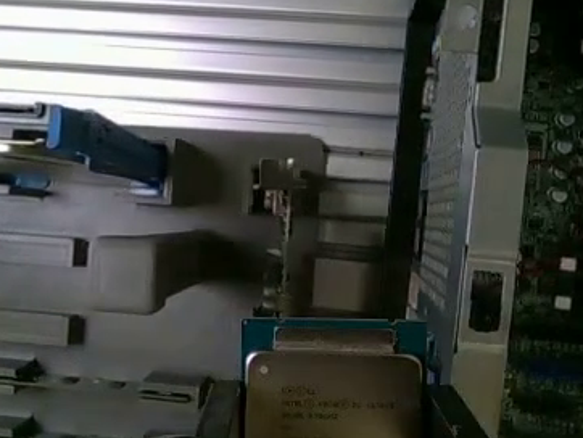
Of pixel (111, 165) and pixel (406, 116), the one farther from the camera is pixel (406, 116).
Pixel (435, 301) appears at a camera distance of 0.25 m.
Checking pixel (516, 49) against pixel (558, 337), the farther from the camera turns out to be pixel (558, 337).
The estimated distance from pixel (516, 49) to pixel (111, 165) is 0.17 m.
Measured in 3D, the distance from pixel (435, 301) to pixel (406, 116) is 0.13 m.
Seen from the camera, pixel (97, 184) lies at a depth of 0.38 m.
Looking through the camera, pixel (42, 263) is about 0.37 m away.
Pixel (42, 263) and pixel (97, 184) are 0.06 m apart.
